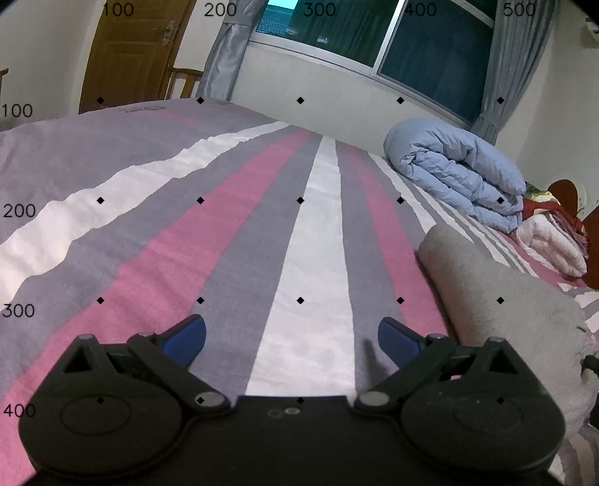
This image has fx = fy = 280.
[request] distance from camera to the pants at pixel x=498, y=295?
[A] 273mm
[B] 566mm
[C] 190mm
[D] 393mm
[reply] C
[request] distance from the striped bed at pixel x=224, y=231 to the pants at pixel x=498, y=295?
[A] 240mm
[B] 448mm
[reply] A
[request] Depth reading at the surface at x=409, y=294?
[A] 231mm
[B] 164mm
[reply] A
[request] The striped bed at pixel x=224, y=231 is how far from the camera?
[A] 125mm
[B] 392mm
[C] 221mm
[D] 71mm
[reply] C
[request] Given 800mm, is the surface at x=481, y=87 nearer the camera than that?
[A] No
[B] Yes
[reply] A
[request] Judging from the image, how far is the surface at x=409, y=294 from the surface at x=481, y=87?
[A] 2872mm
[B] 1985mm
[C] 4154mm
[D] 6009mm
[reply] B
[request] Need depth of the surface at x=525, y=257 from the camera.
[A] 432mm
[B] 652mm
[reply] B
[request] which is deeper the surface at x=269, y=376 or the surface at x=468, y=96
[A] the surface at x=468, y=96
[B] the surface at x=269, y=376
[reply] A
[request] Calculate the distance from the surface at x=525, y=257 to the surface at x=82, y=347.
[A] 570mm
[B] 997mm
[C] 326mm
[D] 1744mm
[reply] B
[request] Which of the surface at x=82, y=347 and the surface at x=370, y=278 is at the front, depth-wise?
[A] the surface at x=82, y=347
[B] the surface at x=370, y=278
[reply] A
